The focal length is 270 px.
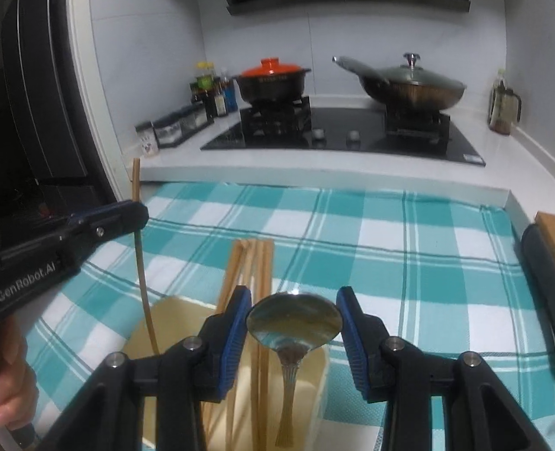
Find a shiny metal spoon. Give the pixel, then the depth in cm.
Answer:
(294, 319), 10.6 cm

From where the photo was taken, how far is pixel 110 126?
637mm

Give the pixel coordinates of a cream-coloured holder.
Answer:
(296, 373)

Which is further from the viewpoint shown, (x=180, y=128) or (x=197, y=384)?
(x=180, y=128)

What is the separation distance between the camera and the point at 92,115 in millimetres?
569

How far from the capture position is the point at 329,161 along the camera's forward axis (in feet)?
1.79

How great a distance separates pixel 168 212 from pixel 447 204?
599 mm

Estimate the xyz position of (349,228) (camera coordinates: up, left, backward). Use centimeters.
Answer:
(-0.6, -12.4, -44.8)

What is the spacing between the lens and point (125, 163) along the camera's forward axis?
2.375 feet

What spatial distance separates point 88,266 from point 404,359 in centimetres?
59.6

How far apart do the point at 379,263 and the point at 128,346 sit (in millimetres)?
341

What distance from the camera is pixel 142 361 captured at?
0.246ft

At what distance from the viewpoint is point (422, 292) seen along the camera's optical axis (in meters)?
0.32

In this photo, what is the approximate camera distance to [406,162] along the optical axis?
50.9 centimetres

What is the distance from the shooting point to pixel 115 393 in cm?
5.5

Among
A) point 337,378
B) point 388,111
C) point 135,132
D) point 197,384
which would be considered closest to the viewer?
point 197,384

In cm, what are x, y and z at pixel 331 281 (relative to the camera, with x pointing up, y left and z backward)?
(-7.9, -7.5, -36.2)

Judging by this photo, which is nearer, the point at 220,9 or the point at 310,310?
the point at 310,310

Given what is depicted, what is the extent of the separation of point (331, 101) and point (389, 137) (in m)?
0.42
